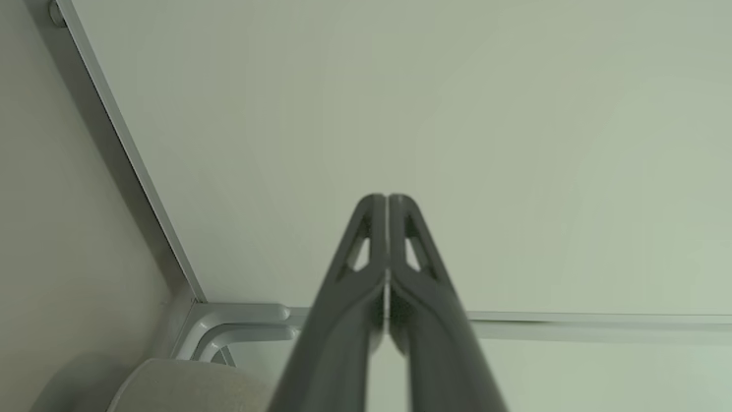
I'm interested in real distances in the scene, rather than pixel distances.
Between the point at (98,193) and the point at (645,314), what's the distance?
Answer:
0.906 m
Between the point at (359,166) and the point at (531,63), what's the distance?
Answer:
0.264 m
Between the point at (727,227) and the point at (11,146), what's the distance?
Answer:
0.958 m
How far from the camera would you say the point at (359,166) is?
Answer:
0.677 m
For this image, is the camera closer to the point at (531,63) or not, when compared with the point at (727,227)? Return a boolean.
Answer:
true
What's the range from the camera to the point at (11,146)?
Answer:
0.578 m
